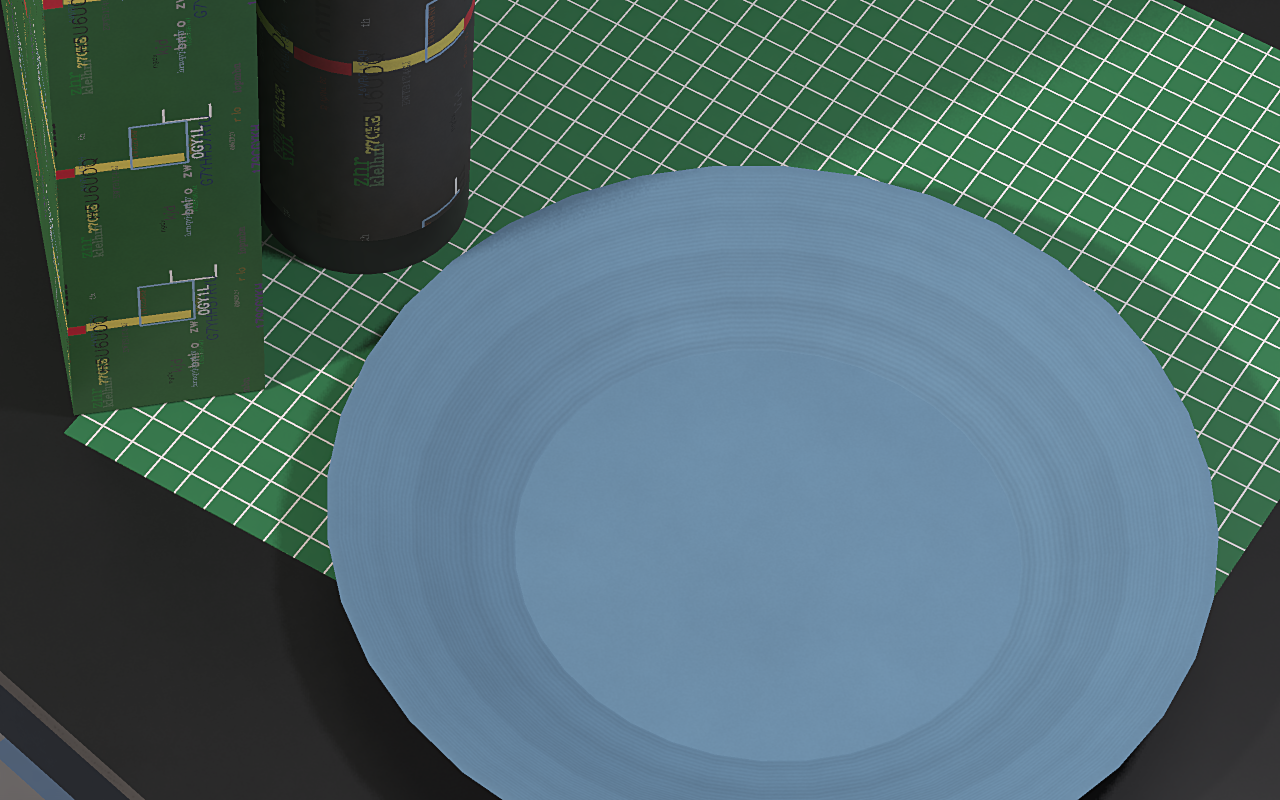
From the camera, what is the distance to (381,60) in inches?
50.78

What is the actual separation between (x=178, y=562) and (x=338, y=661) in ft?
0.178

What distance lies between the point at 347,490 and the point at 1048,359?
202mm

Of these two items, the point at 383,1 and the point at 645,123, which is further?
the point at 645,123

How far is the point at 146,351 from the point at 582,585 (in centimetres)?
13.6

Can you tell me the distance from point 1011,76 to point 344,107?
22.3cm

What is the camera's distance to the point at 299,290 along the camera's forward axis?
1.357 meters

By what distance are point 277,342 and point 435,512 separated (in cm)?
8.2

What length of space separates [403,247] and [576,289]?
0.171ft

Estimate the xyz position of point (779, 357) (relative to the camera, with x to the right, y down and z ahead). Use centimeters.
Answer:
(3.9, -1.2, 134.5)

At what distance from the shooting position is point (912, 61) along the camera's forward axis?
4.662ft

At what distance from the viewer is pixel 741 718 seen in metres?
1.270

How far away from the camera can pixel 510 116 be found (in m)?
1.400

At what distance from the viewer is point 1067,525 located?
1.308 meters

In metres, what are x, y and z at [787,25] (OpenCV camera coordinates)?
(0.044, -0.112, 1.427)

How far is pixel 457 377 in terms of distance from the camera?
1.321m

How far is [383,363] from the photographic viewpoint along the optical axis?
1.312 meters

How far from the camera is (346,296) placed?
135.6 cm

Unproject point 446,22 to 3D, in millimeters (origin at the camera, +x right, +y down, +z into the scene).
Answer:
(-52, -102, 1293)

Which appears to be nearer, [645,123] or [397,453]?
[397,453]
